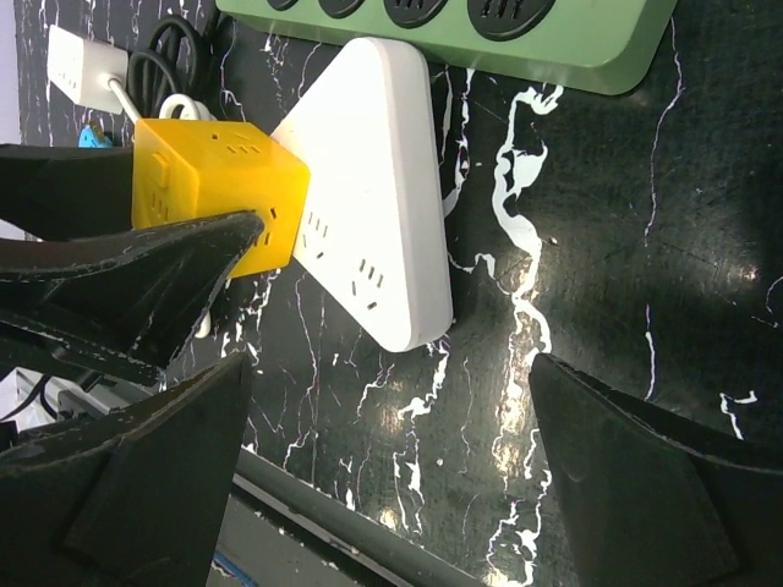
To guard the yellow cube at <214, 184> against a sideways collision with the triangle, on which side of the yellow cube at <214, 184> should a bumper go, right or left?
right

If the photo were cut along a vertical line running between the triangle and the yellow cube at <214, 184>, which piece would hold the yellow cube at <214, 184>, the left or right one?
left

